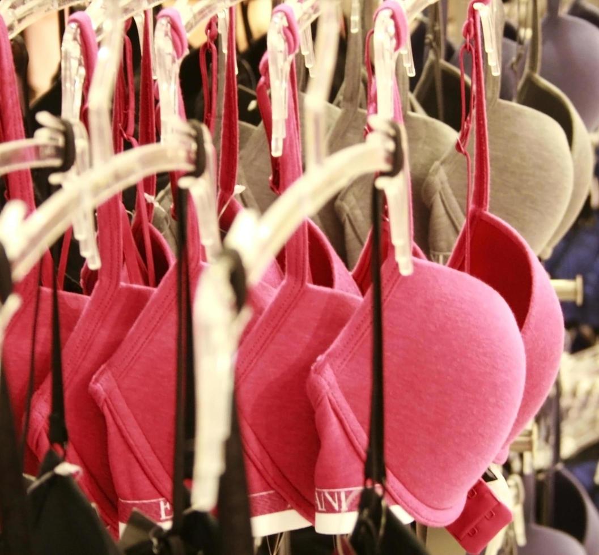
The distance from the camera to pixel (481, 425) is 70.9 centimeters.
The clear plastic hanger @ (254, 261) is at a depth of 51.0 centimeters.
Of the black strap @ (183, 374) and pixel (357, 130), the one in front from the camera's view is the black strap @ (183, 374).
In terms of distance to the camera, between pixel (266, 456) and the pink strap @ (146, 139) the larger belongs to the pink strap @ (146, 139).
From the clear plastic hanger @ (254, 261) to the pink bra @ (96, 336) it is 23.6 centimeters.
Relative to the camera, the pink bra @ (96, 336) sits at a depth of 71.8 centimeters.
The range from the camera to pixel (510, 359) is 71.3 centimeters.
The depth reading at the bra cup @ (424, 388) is 69.8 centimeters.
